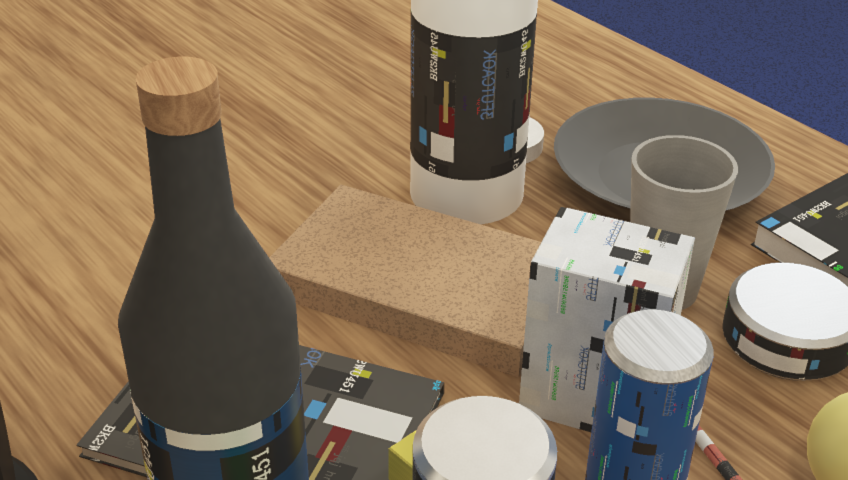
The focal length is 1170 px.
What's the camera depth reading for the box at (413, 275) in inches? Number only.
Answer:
30.8
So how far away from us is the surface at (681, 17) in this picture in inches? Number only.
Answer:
125.2
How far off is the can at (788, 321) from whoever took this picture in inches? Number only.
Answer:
28.9
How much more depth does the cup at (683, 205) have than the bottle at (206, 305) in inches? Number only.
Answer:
10.4
